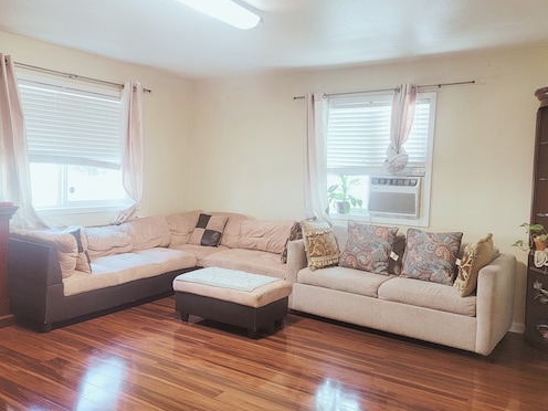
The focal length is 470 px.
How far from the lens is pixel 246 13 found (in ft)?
11.1

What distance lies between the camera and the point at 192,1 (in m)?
3.08

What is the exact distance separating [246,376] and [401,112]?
3.06 m

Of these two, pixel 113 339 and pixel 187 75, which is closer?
pixel 113 339

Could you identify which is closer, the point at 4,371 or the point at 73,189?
the point at 4,371

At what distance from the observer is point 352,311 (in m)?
4.24

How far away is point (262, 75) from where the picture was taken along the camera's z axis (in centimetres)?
586

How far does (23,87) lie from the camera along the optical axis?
4393 millimetres

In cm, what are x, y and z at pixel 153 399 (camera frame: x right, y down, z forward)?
(-73, 117, 282)

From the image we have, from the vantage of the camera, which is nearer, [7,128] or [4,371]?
[4,371]

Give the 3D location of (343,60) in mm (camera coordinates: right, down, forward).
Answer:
(710, -1503, 4965)

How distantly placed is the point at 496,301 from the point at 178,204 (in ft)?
13.4

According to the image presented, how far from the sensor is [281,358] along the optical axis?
357cm

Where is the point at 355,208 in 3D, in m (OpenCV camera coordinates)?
(0.90, 0.03, 5.32)

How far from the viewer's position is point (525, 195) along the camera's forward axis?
4.43 meters

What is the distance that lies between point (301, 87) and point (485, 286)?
3077 mm

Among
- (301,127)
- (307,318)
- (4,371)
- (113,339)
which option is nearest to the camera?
(4,371)

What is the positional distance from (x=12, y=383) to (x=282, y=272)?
102 inches

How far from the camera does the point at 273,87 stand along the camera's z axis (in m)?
5.82

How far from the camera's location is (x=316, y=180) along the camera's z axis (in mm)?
5392

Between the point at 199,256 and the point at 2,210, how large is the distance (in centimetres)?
211

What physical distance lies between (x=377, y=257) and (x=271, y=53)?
88.6 inches

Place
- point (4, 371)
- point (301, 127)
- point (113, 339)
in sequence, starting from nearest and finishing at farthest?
1. point (4, 371)
2. point (113, 339)
3. point (301, 127)
